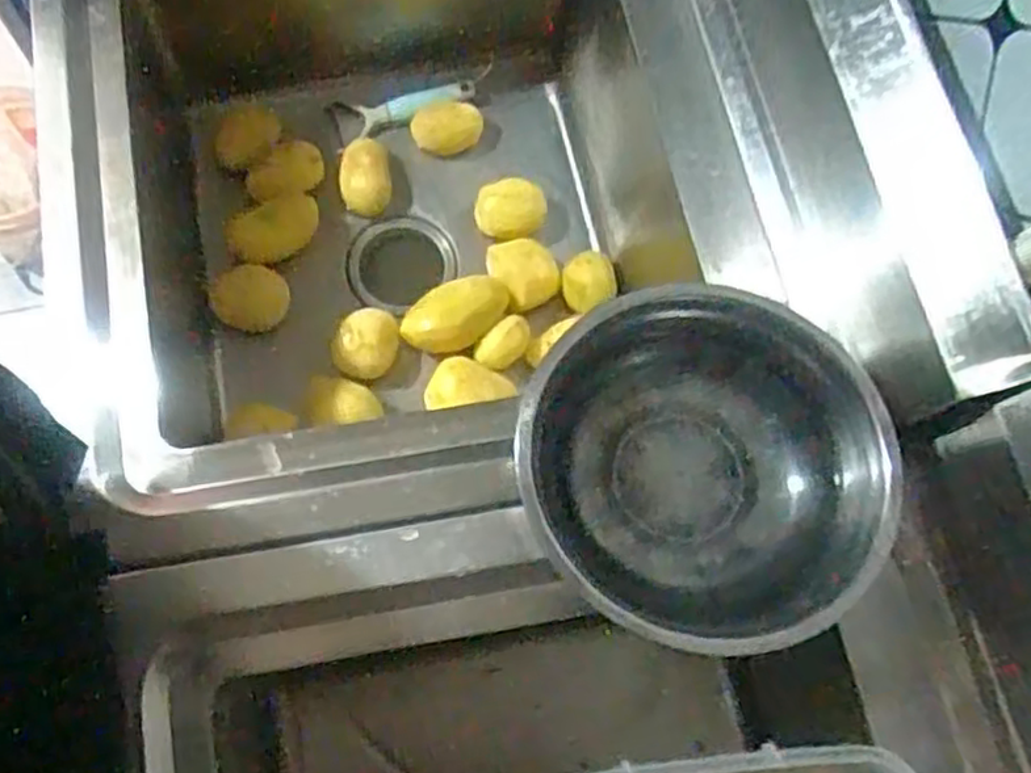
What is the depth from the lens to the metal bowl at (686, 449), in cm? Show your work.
Edge pixels: (514, 469), (903, 469)
Real size across the view ≈ 24.6 cm
Size in pixels = 903 - 514 = 389 px
Focal length ≈ 860 px
Distance from the camera = focal length × real size / size in pixels = 860 × 24.6 / 389 = 54.4 cm
